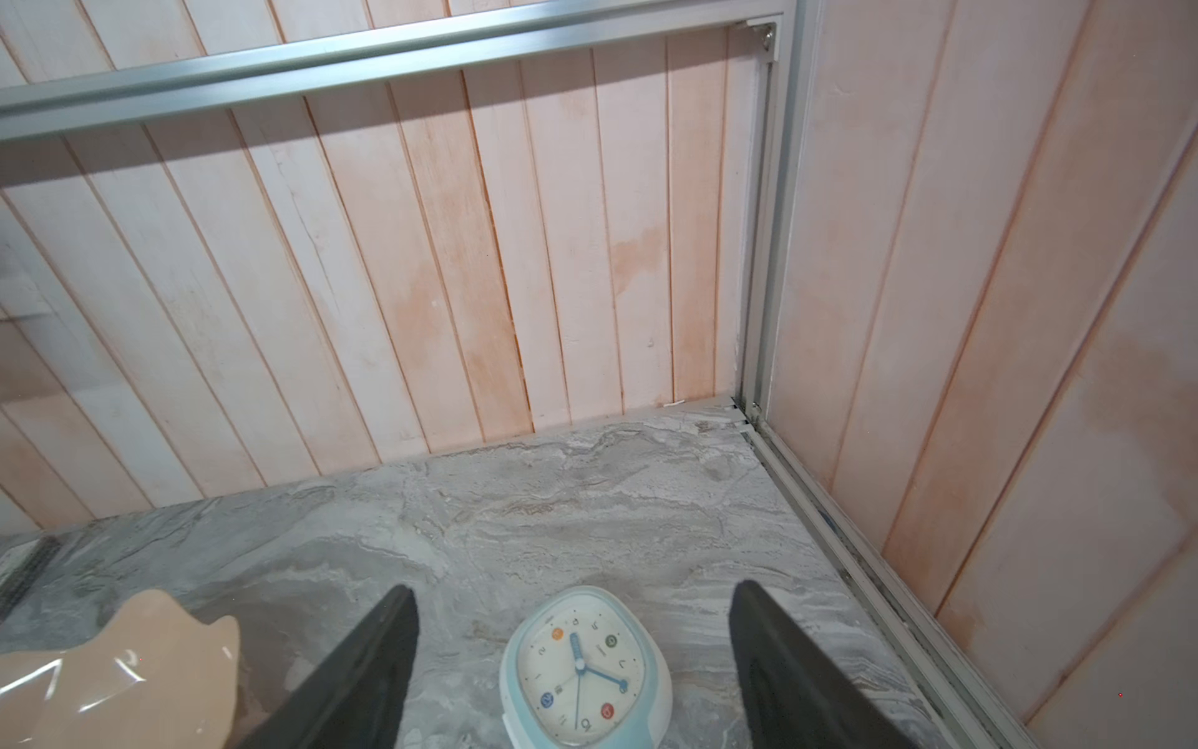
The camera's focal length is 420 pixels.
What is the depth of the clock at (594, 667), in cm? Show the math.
Real span ≈ 10.6 cm
Edges: (500, 667), (666, 667)
Span in pixels = 666 - 500 = 166 px
Distance from the camera = focal length × real span / span in pixels = 420 × 10.6 / 166 = 26.8 cm
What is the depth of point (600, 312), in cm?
47.3
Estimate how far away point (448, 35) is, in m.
0.32
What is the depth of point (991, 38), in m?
0.23
